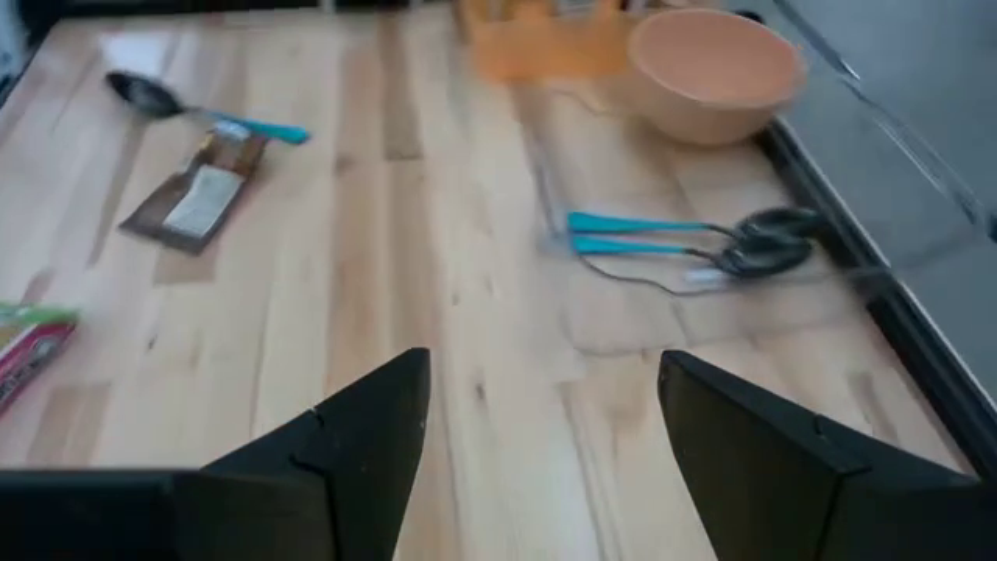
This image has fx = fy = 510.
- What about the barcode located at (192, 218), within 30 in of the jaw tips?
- yes
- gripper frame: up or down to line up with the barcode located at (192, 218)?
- down
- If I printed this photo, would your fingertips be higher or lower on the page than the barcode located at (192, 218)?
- lower
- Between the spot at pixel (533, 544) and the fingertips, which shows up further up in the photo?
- the fingertips
